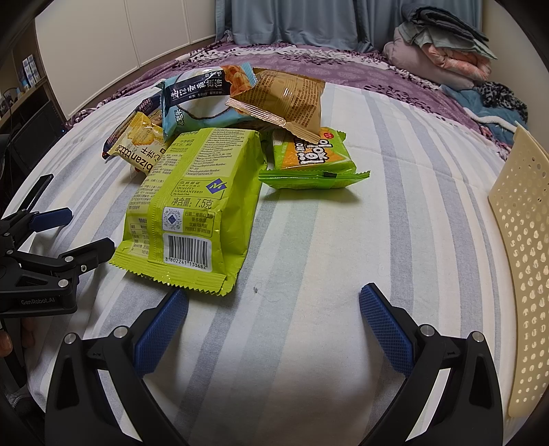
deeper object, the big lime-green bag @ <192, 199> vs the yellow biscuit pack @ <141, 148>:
the yellow biscuit pack
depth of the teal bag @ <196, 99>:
152 mm
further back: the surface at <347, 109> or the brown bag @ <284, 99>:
the surface at <347, 109>
